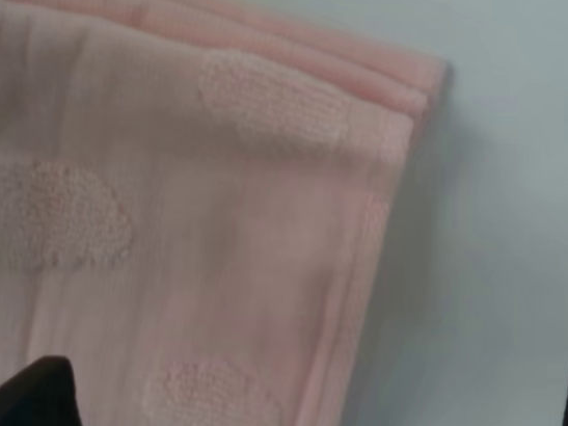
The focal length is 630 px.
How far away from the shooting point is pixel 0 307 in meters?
0.176

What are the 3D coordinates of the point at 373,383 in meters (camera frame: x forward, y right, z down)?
(0.203, 0.029, 0.055)

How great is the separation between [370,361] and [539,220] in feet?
0.221

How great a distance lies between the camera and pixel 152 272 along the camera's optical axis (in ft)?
0.573

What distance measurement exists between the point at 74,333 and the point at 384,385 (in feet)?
0.316

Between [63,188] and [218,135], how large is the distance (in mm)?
44

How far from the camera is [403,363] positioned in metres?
0.201

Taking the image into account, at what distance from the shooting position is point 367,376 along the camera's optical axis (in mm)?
202

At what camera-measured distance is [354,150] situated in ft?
0.520

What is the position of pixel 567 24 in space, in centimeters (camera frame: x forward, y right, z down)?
(17.4, 7.8, -5.2)

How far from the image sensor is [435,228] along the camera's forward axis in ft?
0.619

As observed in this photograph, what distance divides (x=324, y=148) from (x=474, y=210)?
0.186 ft

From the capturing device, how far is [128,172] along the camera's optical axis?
0.168 meters

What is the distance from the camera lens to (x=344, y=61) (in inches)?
6.70

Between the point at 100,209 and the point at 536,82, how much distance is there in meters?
0.125

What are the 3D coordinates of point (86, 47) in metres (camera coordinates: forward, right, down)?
(0.155, -0.048, -0.040)

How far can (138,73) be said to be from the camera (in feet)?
0.514

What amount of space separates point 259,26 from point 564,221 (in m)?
0.107
